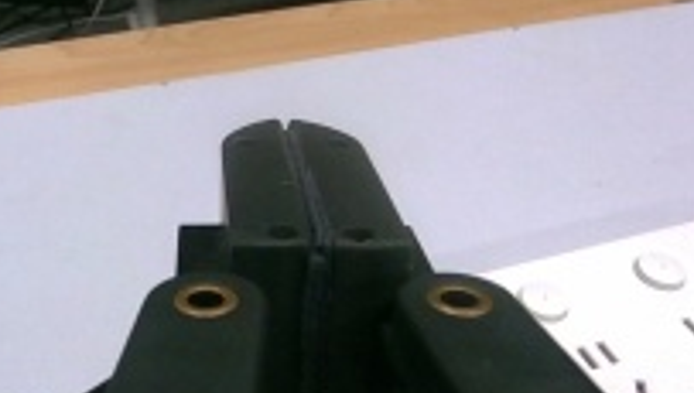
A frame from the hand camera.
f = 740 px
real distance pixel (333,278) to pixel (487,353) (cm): 2.0
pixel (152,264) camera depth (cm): 28.1
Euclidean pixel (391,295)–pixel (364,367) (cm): 1.0
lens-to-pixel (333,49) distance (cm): 45.9
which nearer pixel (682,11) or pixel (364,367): pixel (364,367)
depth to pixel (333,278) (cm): 8.4
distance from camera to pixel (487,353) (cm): 7.1
